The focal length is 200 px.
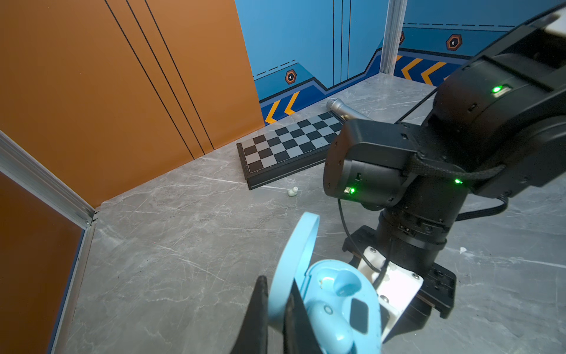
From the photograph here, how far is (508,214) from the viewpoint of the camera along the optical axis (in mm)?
342

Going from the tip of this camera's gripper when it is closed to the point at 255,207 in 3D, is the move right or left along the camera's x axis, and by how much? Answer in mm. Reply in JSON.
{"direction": "left", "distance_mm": 47}

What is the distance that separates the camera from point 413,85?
0.711 meters

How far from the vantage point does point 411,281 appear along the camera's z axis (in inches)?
7.21

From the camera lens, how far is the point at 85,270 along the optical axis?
0.432 m

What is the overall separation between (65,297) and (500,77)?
0.703 m

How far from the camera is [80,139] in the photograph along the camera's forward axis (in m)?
0.509

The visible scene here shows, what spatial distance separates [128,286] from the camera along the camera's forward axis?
38.8 cm

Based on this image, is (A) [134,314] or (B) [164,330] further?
(A) [134,314]

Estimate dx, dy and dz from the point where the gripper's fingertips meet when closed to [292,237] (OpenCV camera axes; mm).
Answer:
(9, -21, 4)

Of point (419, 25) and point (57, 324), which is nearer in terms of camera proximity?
point (57, 324)

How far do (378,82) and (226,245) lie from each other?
2.568ft

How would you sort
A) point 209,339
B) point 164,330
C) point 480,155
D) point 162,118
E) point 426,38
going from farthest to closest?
point 426,38 → point 162,118 → point 164,330 → point 209,339 → point 480,155

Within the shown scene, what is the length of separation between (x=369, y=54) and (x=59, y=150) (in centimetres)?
105.6

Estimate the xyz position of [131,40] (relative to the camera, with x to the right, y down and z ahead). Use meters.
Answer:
(-0.337, -0.289, 0.464)

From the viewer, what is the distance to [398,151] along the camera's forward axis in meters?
0.154

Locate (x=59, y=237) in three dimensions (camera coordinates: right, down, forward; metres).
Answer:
(-0.533, 0.150, 0.489)

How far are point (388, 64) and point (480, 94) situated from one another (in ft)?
2.837

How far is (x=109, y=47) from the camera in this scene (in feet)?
1.481

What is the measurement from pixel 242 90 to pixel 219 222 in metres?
0.402

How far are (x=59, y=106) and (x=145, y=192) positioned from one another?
26.2 cm

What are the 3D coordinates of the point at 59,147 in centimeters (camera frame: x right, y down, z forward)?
(-54.4, -6.1, 49.7)

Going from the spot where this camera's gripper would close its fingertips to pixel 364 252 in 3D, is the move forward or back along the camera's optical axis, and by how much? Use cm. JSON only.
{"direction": "forward", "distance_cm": 12.3}

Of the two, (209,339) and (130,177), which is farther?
(130,177)

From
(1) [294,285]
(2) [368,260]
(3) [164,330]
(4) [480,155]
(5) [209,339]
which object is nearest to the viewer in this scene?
(1) [294,285]

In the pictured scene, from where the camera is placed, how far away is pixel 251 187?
0.502 metres

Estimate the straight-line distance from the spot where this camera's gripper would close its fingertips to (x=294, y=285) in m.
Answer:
0.016
